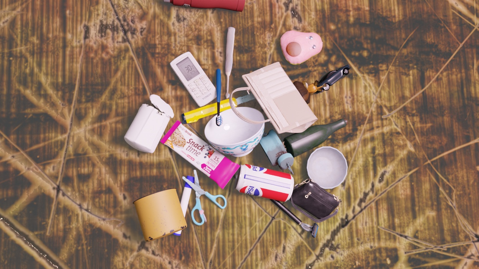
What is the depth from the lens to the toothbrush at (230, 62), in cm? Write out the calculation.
Opposite edges: (231, 26), (226, 98)
Real span parallel to the image plane ~ 18.5 cm
Span in the image = sqrt((231 - 226)**2 + (98 - 26)**2) = 72 px
Focal length ~ 340 px
Depth = focal length * real span / span in the image = 340 * 18.5 / 72 = 87.4 cm
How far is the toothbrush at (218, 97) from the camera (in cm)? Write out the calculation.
Opposite edges: (219, 69), (218, 126)
Real span parallel to the image plane ~ 14.0 cm
Span in the image = sqrt((219 - 218)**2 + (126 - 69)**2) = 57 px
Depth = focal length * real span / span in the image = 340 * 14.0 / 57 = 83.5 cm
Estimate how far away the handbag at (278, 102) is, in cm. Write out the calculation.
Opposite edges: (255, 70), (298, 133)
Real span parallel to the image plane ~ 17.5 cm
Span in the image = sqrt((298 - 255)**2 + (133 - 70)**2) = 76 px
Depth = focal length * real span / span in the image = 340 * 17.5 / 76 = 78.3 cm
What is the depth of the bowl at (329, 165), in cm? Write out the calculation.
Opposite edges: (327, 146), (327, 189)
Real span parallel to the image plane ~ 10.9 cm
Span in the image = 189 - 146 = 43 px
Depth = focal length * real span / span in the image = 340 * 10.9 / 43 = 86.2 cm
